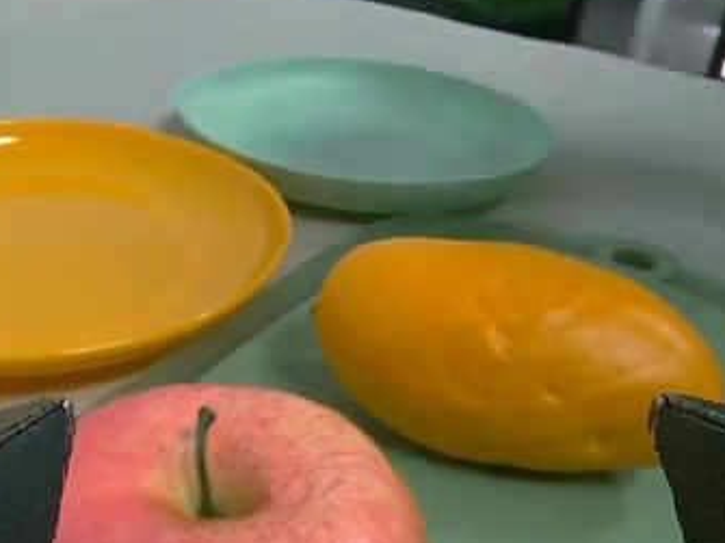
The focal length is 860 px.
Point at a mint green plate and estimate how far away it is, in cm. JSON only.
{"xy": [366, 137], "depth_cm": 46.9}
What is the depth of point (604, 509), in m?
0.227
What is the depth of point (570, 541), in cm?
21.6
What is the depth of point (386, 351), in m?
0.222
